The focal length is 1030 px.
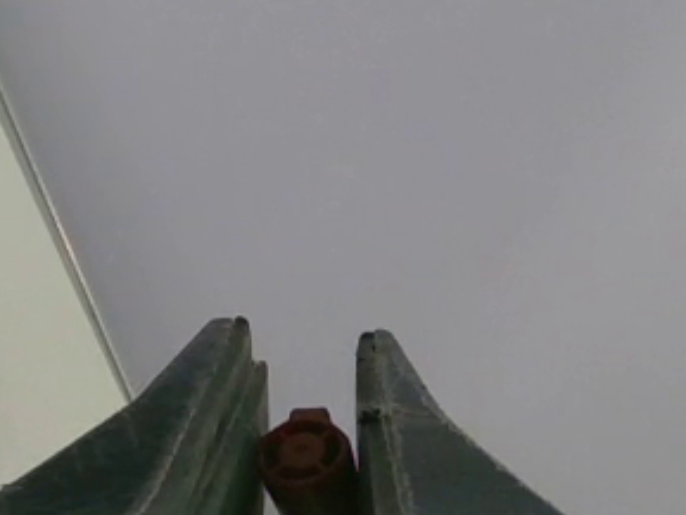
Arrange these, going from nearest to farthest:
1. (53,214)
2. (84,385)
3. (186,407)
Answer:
(186,407), (84,385), (53,214)

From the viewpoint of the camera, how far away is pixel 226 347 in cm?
13.1

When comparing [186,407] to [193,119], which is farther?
[193,119]

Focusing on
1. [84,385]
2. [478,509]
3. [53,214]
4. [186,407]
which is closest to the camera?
[478,509]

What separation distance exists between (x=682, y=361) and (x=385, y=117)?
30.1cm

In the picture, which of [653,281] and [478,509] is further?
[653,281]

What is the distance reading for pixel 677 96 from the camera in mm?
777

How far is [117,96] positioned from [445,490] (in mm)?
805

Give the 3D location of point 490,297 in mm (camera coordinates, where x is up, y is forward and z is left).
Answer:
(-32, 820, -117)

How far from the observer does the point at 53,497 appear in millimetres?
84

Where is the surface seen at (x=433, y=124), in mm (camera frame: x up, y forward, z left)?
(105, 809, -71)

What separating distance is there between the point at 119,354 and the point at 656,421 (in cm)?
44.2

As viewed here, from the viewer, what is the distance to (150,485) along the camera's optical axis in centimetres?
8.6

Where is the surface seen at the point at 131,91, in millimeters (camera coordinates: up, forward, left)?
(138, 849, 175)

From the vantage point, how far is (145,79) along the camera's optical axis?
845 millimetres

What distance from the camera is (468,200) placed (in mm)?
812

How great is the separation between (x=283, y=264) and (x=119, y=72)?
21.0 cm

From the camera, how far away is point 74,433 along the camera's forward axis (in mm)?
723

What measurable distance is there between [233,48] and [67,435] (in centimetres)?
33.0

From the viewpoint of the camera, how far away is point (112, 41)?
84.6 cm

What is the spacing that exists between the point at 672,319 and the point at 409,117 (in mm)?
259

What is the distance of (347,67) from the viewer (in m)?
0.81

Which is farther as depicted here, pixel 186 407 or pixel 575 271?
pixel 575 271
